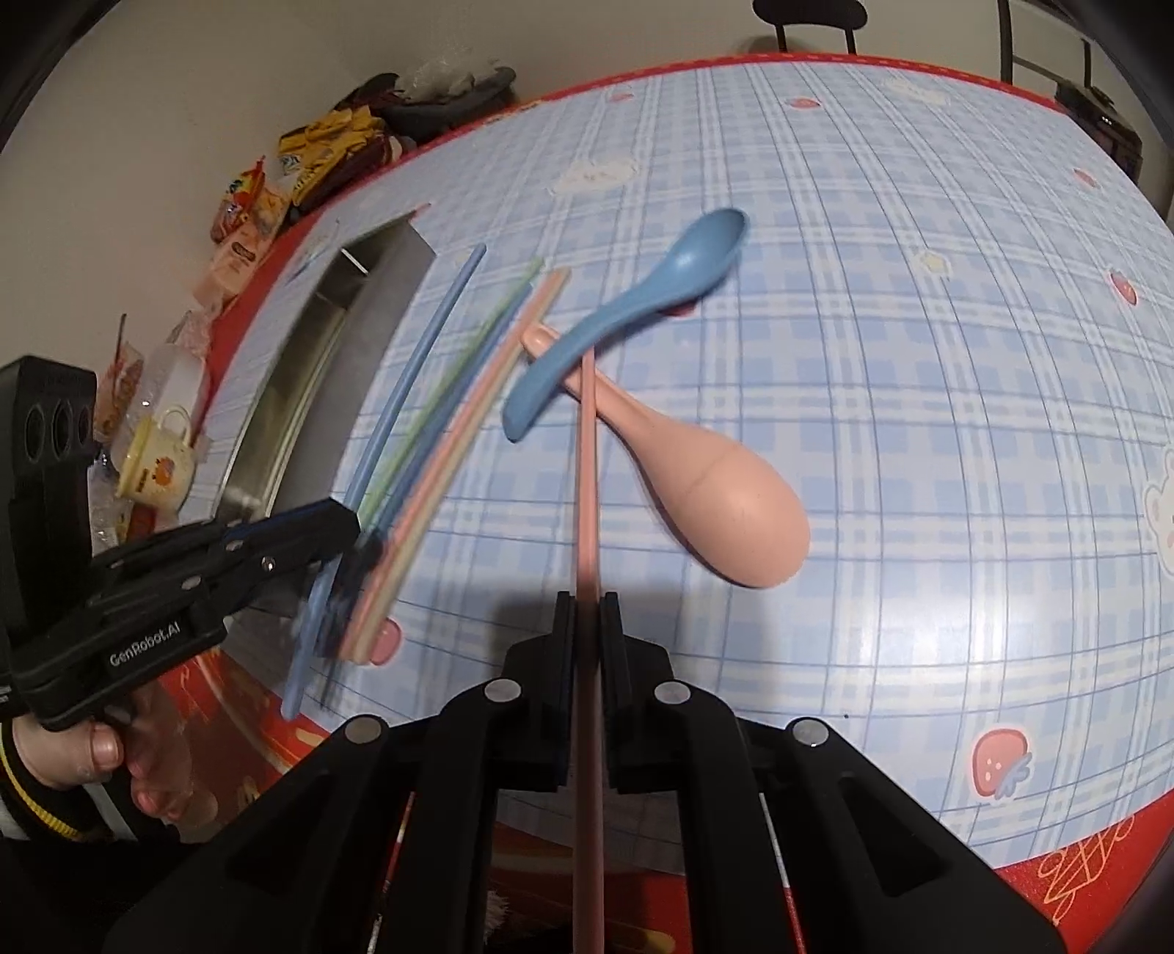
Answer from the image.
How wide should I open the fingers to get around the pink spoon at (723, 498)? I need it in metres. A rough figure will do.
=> 0.03m
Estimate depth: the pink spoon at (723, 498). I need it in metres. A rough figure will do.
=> 0.13m
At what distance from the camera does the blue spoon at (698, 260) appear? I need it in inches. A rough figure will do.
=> 7in
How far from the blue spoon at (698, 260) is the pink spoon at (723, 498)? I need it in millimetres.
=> 116mm
